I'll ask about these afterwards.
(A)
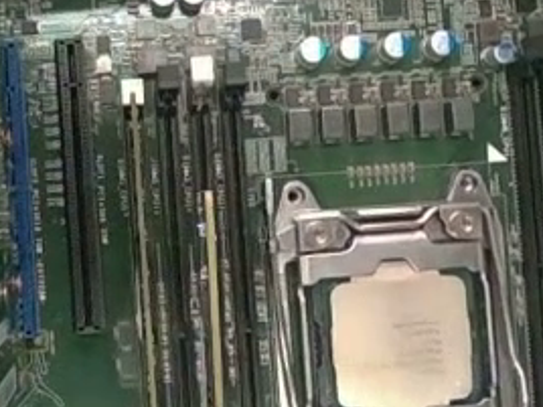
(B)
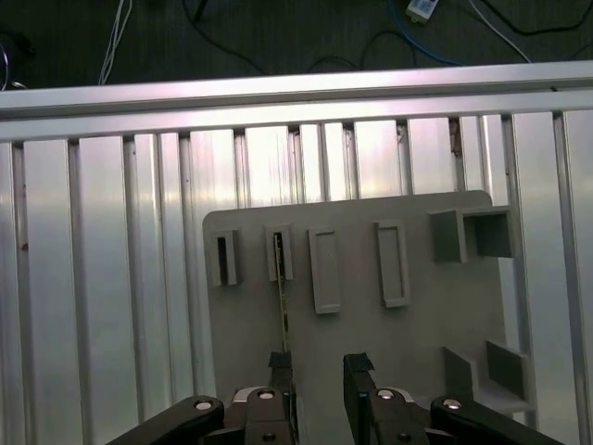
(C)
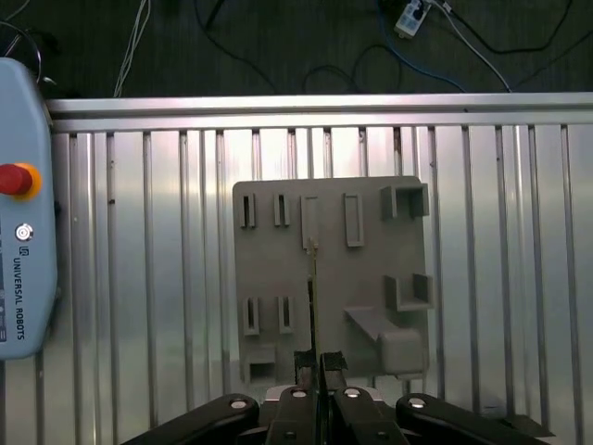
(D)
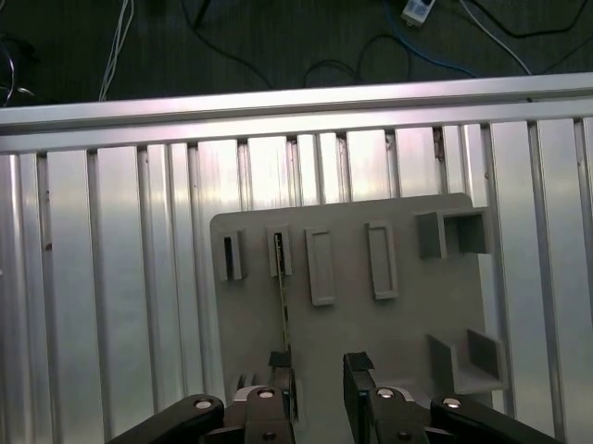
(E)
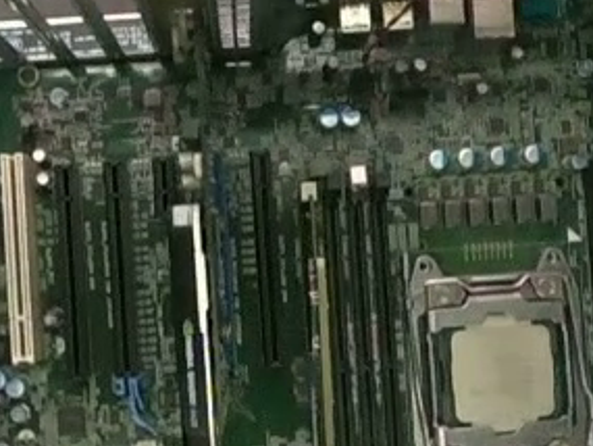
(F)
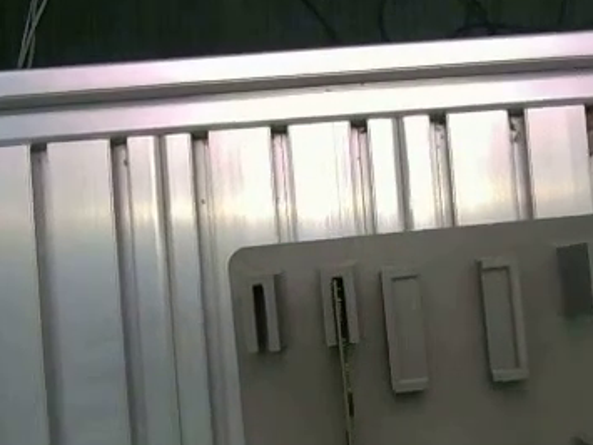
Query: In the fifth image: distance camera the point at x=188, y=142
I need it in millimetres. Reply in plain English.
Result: About 291 mm.
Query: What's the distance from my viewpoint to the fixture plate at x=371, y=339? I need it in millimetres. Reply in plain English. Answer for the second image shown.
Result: About 255 mm.
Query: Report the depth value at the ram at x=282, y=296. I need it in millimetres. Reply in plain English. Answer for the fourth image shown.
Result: I'd estimate 278 mm.
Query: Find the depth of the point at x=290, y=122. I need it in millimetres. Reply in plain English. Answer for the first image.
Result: Its depth is about 252 mm.
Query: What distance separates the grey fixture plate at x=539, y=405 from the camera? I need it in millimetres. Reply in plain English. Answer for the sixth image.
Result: 305 mm, roughly.
